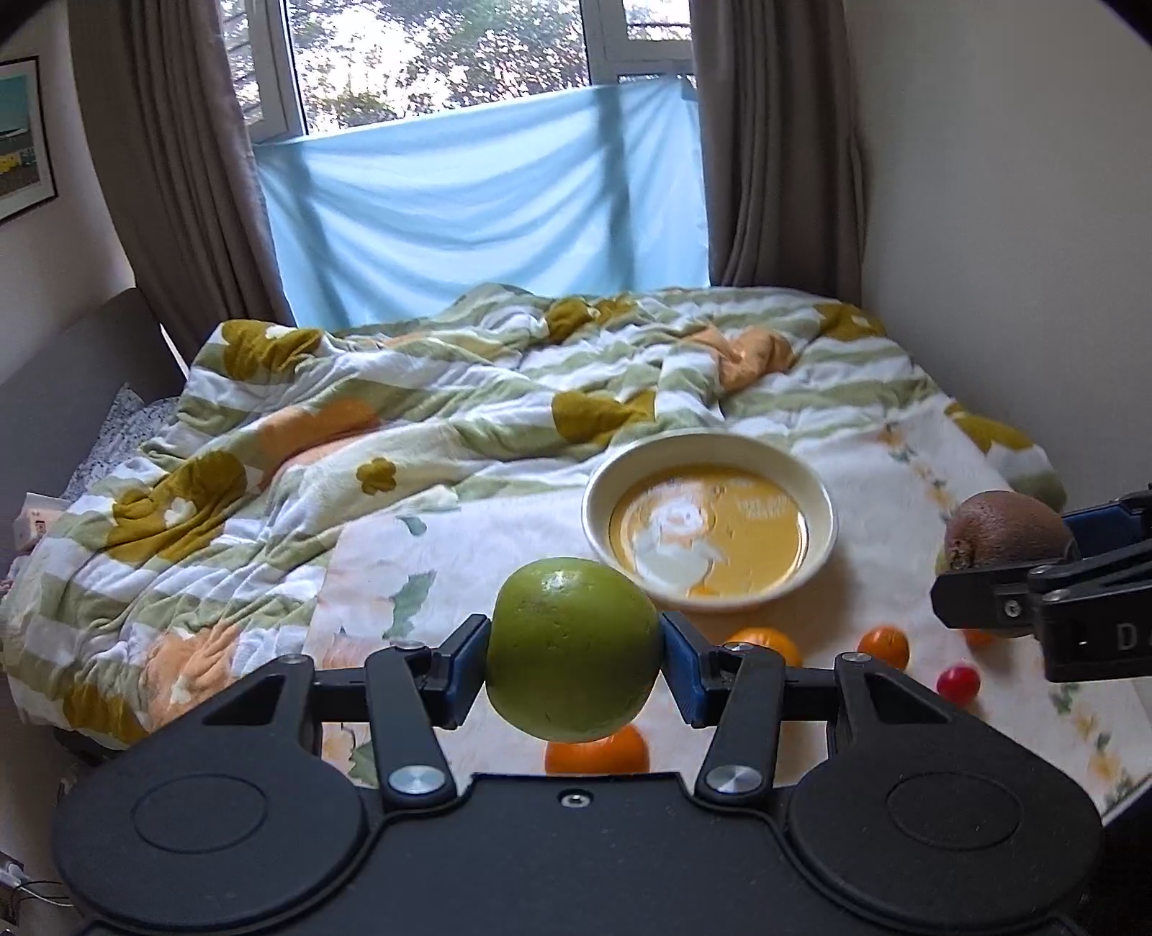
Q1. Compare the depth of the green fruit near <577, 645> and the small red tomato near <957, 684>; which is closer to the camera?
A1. The green fruit.

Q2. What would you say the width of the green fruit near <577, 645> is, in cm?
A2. 4.1 cm.

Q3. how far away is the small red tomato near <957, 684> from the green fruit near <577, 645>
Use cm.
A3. 29.8 cm.

